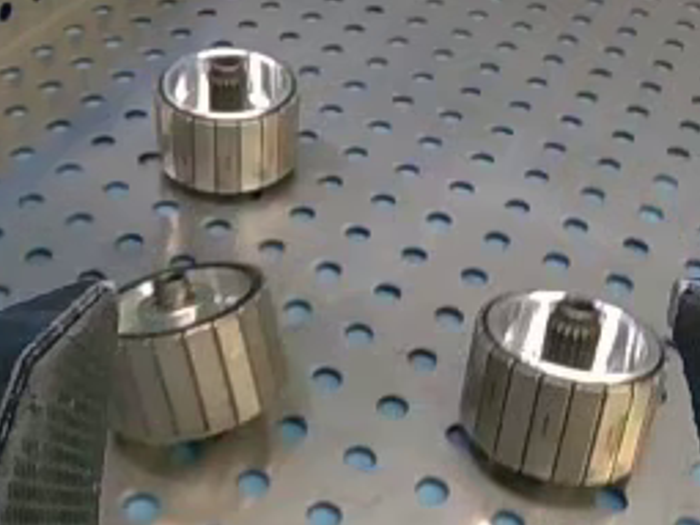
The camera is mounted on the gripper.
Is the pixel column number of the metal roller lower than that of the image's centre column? no
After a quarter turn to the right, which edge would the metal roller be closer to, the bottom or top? bottom
